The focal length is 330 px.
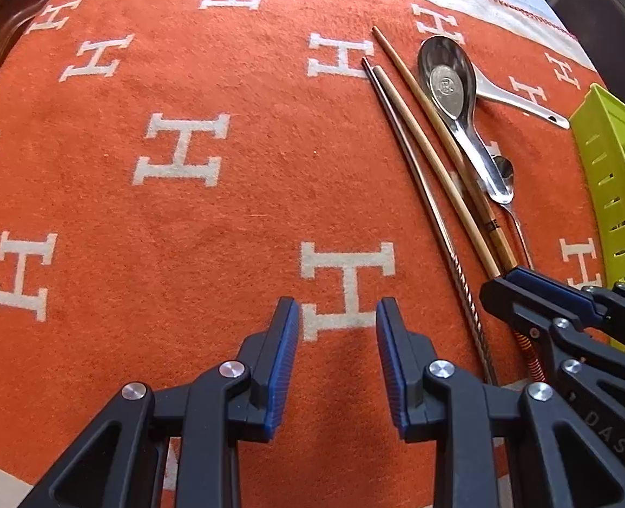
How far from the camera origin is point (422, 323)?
15.5cm

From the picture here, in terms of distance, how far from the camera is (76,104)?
0.511ft

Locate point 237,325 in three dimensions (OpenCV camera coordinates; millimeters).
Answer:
(-33, 32, 142)

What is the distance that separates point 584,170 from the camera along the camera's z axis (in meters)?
0.21

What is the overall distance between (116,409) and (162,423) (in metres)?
0.01

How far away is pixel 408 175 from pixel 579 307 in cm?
11.6

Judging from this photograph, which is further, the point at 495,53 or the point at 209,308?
the point at 495,53

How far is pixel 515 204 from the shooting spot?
0.18 meters

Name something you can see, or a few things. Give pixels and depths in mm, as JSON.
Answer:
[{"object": "utensils", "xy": [434, 157], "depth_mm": 176}]

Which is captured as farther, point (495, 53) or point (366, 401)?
point (495, 53)

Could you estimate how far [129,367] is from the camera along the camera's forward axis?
129 millimetres

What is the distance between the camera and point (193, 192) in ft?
0.51

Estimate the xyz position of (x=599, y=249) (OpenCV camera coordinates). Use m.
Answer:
(0.221, 0.004, 0.189)

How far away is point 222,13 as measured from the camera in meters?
0.19

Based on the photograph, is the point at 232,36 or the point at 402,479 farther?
the point at 232,36

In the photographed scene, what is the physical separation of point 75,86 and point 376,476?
0.28 m

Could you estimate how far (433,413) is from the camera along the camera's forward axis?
0.07 m

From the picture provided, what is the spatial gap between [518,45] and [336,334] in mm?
332
